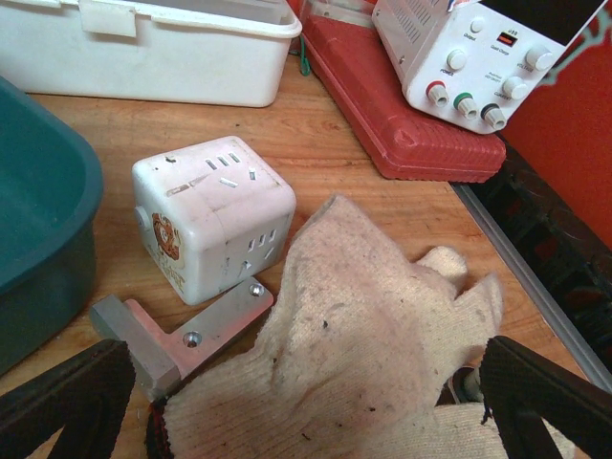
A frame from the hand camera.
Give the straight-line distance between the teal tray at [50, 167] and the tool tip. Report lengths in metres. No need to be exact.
Measured at the fingertips, my distance to the teal tray at [50, 167] is 0.14 metres.
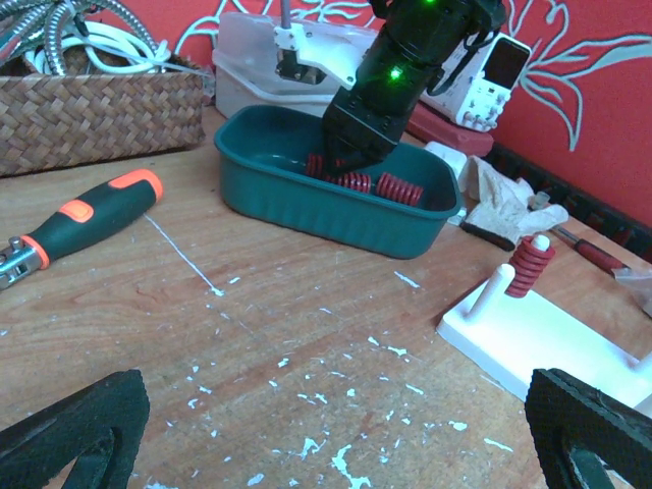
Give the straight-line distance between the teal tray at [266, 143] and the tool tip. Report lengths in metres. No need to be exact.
Measured at the fingertips, my distance to the teal tray at [266, 143] is 0.43 metres.
